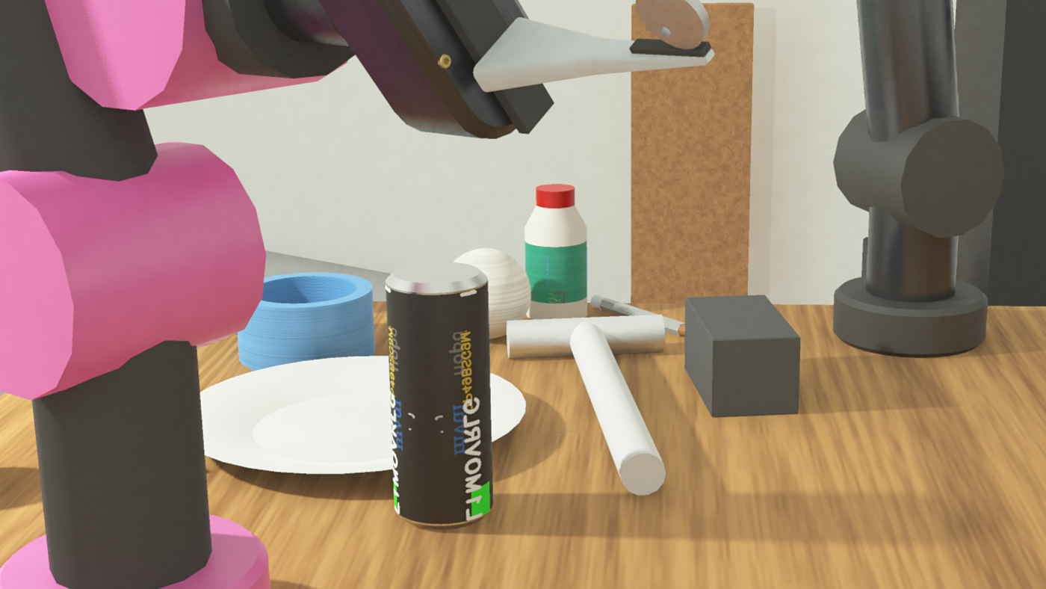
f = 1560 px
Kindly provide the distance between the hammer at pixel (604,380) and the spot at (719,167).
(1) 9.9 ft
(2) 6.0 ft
1
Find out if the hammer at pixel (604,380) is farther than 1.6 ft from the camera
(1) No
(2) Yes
2
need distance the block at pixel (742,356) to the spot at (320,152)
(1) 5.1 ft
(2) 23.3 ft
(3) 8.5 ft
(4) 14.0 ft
4
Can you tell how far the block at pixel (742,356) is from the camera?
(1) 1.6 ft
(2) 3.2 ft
2
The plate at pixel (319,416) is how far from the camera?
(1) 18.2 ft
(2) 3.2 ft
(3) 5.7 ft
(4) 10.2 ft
2
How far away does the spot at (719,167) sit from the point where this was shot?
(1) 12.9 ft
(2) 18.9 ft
1
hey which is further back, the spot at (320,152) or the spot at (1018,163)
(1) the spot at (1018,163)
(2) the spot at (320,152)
2
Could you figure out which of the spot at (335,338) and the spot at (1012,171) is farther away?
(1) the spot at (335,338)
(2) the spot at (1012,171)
2
